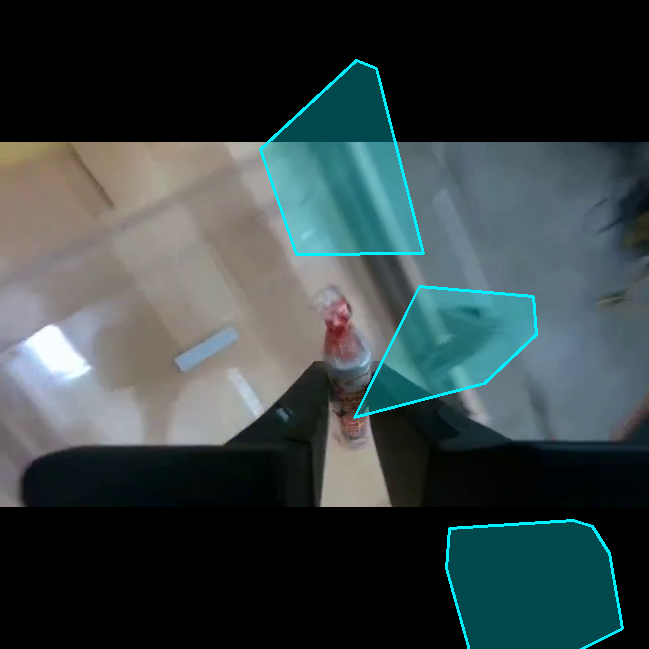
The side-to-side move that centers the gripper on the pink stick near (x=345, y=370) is 0.4 cm left.
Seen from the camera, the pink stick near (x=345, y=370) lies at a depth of 8.9 cm.
